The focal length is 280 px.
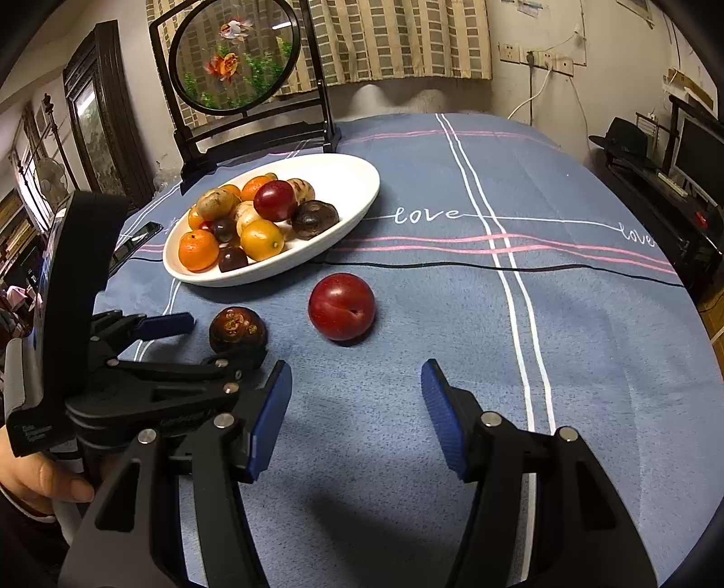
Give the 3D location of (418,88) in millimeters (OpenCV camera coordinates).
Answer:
(233, -802, 843)

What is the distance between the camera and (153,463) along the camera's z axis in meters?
0.048

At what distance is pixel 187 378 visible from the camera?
10.7cm

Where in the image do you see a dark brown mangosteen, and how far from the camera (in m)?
[237, 329], 0.176 m

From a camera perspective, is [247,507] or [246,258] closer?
[247,507]

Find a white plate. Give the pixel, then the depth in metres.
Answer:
(357, 190), 0.284 metres

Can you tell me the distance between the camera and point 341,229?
0.693 feet

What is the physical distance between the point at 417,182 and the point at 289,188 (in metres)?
0.155

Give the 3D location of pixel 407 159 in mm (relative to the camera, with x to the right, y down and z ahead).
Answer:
(69, -190, 354)

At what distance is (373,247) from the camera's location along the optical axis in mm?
235

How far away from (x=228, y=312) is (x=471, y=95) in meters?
1.139

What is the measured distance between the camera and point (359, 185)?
286mm

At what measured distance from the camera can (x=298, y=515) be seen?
104 millimetres

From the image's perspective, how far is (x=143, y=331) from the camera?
0.160 metres

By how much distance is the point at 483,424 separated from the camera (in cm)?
7.1

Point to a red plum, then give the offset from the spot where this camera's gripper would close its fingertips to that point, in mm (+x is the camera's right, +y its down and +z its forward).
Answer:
[341,305], offset (-10, -30, 29)

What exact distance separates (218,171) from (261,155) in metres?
0.103

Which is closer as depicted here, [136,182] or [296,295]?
[296,295]

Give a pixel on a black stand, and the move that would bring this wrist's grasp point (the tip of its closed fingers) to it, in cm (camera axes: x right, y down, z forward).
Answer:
(244,91), offset (-22.6, -44.1, 27.9)

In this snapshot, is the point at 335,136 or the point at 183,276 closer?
the point at 183,276

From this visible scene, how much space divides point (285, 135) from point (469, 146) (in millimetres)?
351
